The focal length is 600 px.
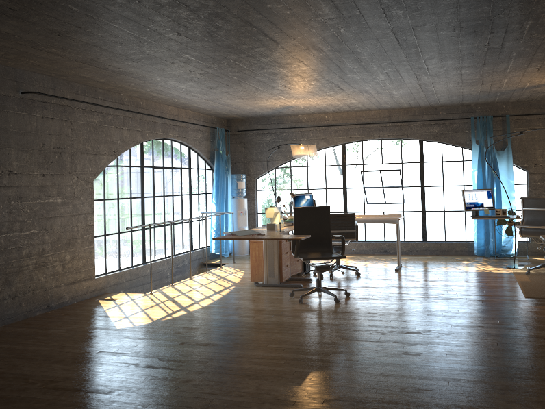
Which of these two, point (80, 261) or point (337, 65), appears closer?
point (337, 65)

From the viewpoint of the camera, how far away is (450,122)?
10129 mm

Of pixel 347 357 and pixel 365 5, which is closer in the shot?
pixel 365 5

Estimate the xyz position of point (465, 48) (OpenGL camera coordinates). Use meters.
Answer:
(1.82, 1.47, -5.61)

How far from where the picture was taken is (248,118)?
11.2 meters

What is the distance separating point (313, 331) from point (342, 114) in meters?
6.06

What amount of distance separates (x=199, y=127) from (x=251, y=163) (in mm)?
1473

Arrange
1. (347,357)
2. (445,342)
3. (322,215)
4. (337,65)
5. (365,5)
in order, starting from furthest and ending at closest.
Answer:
(322,215), (337,65), (445,342), (347,357), (365,5)

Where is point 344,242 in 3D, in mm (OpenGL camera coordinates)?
(790, -412, -6711)

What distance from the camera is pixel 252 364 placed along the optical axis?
4.41 metres

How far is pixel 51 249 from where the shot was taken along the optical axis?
6536mm

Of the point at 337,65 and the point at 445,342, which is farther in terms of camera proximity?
the point at 337,65

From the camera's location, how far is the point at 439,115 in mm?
10177

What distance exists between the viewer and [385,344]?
4.83 meters

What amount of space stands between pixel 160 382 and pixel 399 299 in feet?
10.8

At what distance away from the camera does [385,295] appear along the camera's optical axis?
6.85m

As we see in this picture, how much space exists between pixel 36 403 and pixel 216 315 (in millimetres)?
2475

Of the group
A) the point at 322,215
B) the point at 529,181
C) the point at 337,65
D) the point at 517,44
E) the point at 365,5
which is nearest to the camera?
the point at 365,5

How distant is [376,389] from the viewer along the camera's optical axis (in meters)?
3.83

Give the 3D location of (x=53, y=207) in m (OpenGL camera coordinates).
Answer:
(-2.37, -0.03, -6.57)

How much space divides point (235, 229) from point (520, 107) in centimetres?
530

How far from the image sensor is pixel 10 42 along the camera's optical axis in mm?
4921

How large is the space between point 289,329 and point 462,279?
3.25m
